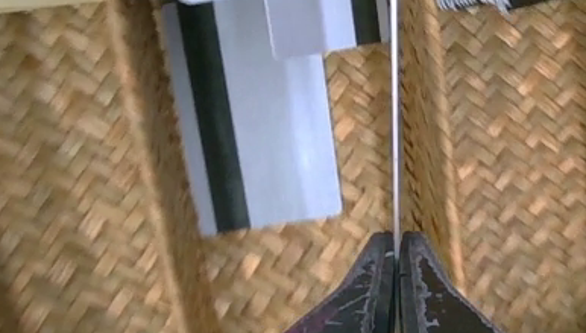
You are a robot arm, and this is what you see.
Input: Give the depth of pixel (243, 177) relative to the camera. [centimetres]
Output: 25.2 cm.
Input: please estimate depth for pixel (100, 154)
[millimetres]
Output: 251 mm.
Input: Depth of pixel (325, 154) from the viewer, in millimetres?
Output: 252 mm.
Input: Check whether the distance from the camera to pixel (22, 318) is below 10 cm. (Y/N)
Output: N.
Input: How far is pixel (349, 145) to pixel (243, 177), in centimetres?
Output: 4.1 cm.
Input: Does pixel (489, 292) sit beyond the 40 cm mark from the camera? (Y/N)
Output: N.
